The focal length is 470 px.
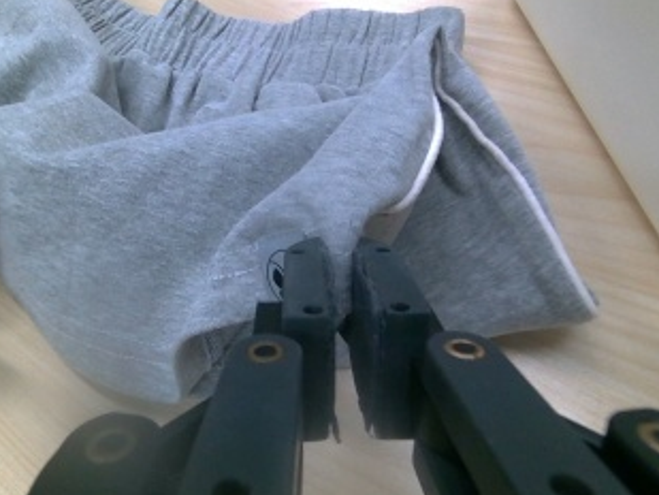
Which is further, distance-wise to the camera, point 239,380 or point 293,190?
point 293,190

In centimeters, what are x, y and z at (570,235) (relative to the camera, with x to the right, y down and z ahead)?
(9.0, -0.4, 18.1)

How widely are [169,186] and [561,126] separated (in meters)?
0.166

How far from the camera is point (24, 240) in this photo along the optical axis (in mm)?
160

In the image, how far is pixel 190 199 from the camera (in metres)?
0.159

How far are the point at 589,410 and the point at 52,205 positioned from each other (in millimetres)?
193

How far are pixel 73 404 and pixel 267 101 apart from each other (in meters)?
0.152

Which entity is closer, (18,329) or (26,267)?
(26,267)

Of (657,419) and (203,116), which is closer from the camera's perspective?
(657,419)

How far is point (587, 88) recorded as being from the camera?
0.195 meters

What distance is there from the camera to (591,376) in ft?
0.512

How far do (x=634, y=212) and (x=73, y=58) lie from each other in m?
0.248

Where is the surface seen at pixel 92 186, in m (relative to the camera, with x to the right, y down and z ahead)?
(-0.084, -0.022, 0.159)

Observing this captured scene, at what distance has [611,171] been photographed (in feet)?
0.632

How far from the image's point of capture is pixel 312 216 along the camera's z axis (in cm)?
12.2

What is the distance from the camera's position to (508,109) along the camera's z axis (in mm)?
215

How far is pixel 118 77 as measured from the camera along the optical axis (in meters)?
0.234
